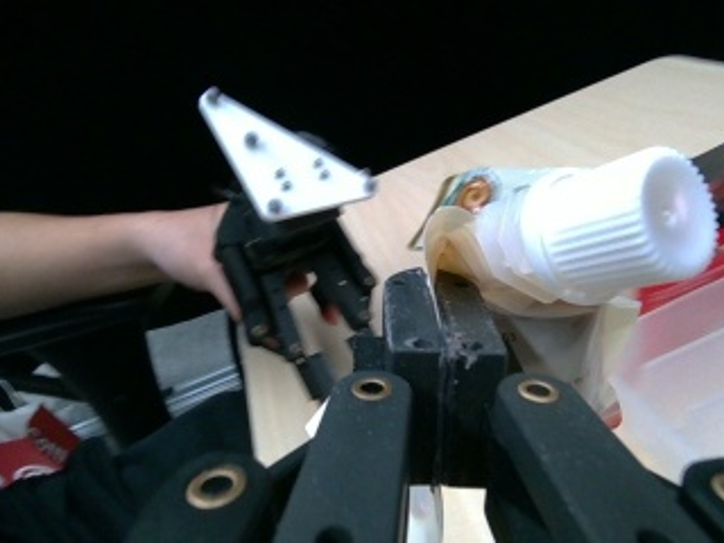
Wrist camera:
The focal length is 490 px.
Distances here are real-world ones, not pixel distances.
Distance (the spot at (605,48), the spot at (322,460)): 1342 mm
the spot at (322,460) distance to camera: 56 mm
nearest pick (the spot at (179,322), the spot at (130,406)): the spot at (130,406)
viewer distance to the spot at (605,48): 1136 mm
Distance (the spot at (252,89), the spot at (408,243)): 675 mm
